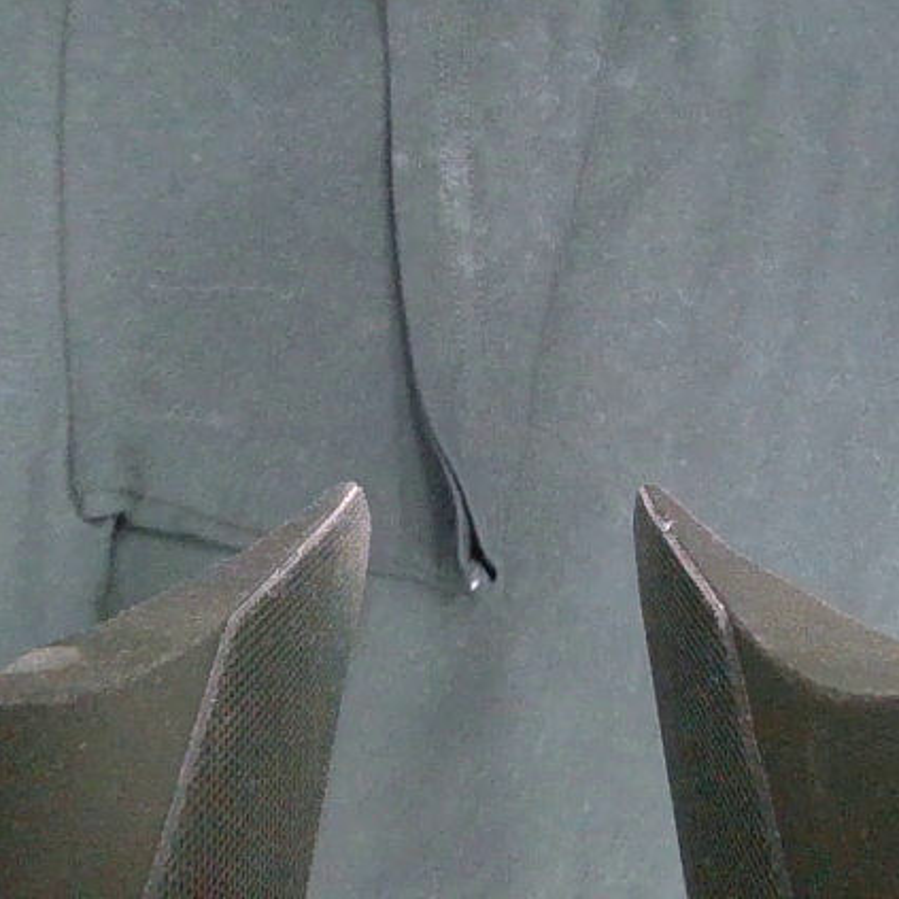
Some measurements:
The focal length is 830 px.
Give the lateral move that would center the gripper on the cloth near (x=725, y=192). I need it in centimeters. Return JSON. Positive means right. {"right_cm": 6.7}
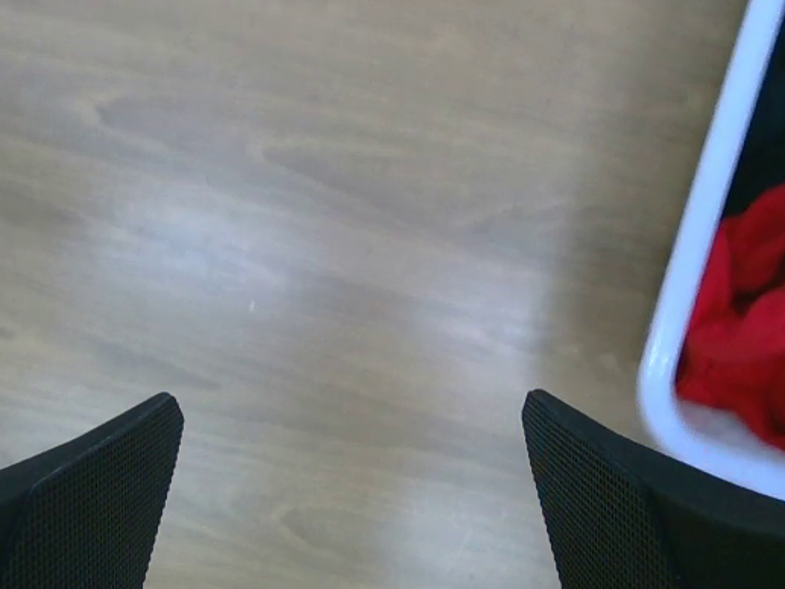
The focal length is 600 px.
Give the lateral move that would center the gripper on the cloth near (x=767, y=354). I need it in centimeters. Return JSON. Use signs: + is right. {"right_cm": 17.3}
